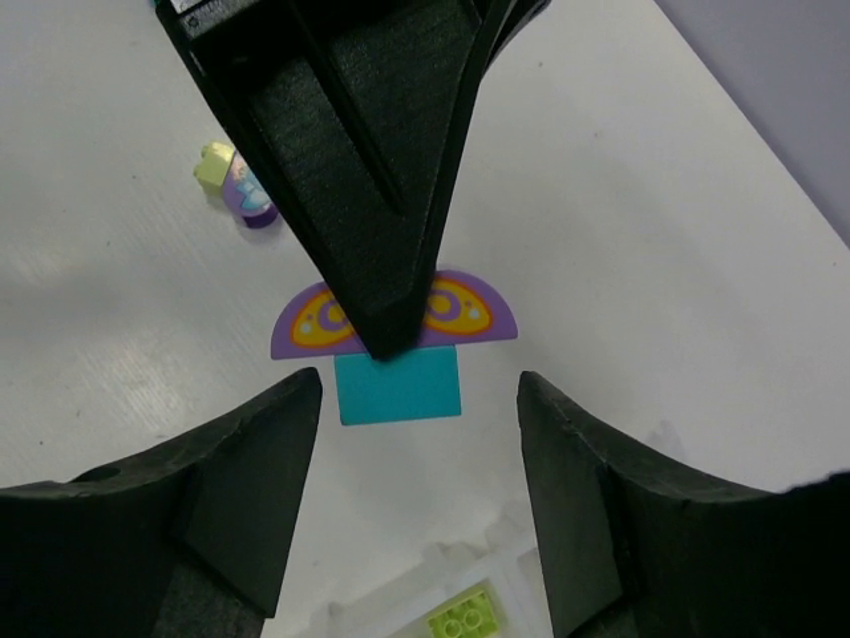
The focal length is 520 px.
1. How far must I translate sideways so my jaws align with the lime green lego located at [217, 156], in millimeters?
156 mm to the left
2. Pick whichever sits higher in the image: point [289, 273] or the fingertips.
point [289, 273]
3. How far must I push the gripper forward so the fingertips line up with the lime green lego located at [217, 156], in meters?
approx. 0.248 m
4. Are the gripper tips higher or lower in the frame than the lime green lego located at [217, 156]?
lower
